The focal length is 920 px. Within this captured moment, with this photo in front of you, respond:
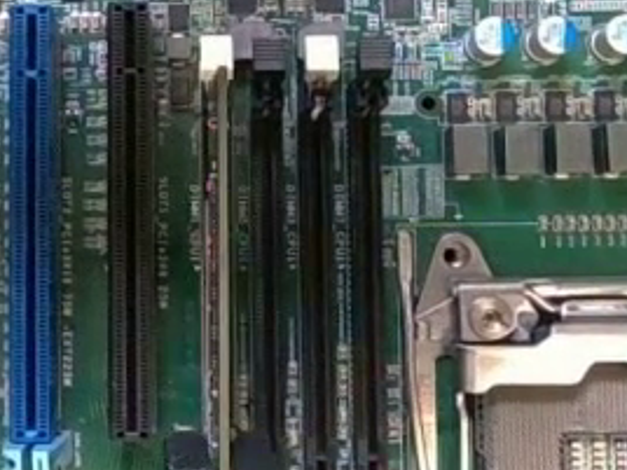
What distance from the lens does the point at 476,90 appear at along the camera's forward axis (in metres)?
0.20

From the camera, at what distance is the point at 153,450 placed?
7.55 inches

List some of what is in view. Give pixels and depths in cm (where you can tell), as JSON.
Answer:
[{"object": "ram", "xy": [223, 286]}, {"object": "CPU socket", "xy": [602, 438], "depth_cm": 20.1}]

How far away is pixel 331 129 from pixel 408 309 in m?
0.04

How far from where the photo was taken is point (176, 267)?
0.19 m

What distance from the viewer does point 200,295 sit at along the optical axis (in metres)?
0.19

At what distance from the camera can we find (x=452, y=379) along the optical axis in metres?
0.20

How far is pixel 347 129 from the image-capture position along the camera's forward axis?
0.642 ft

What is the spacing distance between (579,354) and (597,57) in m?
0.06

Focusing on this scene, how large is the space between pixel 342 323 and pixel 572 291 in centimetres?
4.7

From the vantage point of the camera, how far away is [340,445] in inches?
7.65

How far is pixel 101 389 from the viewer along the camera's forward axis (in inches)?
7.50

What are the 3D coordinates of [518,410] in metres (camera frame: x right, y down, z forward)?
(0.040, 0.035, 0.198)

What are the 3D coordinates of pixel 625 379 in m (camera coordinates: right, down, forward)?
(0.062, 0.029, 0.201)

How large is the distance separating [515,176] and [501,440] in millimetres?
54
